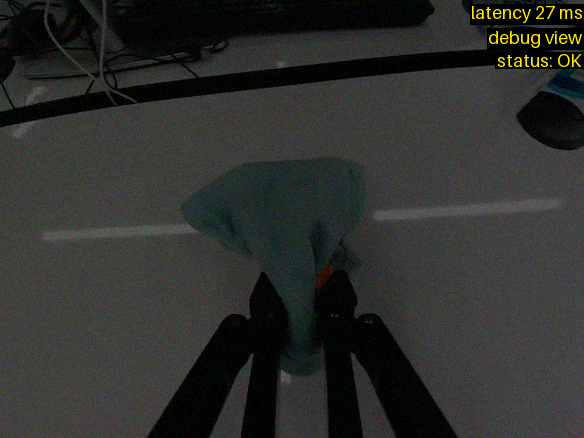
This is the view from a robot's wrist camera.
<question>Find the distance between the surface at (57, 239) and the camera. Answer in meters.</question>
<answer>The surface at (57, 239) sits about 0.235 meters away.</answer>
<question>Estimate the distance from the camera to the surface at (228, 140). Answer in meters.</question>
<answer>The surface at (228, 140) sits about 0.266 meters away.</answer>
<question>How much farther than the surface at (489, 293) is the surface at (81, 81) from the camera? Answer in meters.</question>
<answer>0.113 meters more distance.</answer>
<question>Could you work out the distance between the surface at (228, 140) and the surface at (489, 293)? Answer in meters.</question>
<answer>0.317 meters</answer>
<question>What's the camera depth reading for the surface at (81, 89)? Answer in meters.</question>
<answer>The depth is 0.304 meters.</answer>
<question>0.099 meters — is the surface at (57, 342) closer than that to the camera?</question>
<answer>no</answer>
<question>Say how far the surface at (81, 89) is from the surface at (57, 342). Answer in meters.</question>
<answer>That's roughly 0.338 meters.</answer>
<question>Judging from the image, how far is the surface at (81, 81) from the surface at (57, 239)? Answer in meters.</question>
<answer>roughly 0.247 meters</answer>
